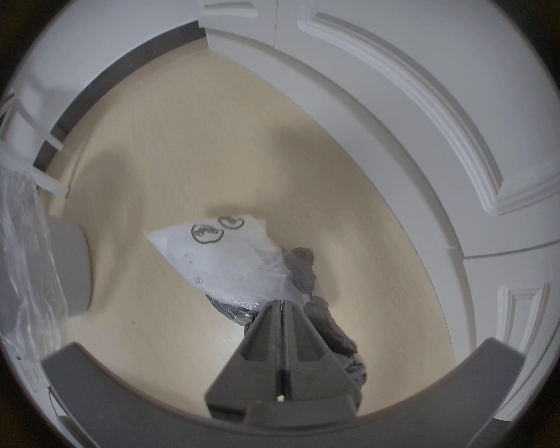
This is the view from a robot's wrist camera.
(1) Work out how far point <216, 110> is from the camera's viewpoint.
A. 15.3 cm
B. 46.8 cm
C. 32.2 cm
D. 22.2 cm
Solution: D. 22.2 cm
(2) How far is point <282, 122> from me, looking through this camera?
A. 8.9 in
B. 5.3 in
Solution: A. 8.9 in
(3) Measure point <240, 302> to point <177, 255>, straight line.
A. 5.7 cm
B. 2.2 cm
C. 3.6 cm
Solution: A. 5.7 cm
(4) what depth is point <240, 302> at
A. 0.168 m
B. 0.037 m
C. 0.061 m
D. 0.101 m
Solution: D. 0.101 m
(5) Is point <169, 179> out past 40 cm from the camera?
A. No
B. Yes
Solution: A. No
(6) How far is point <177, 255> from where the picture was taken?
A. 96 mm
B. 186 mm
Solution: A. 96 mm
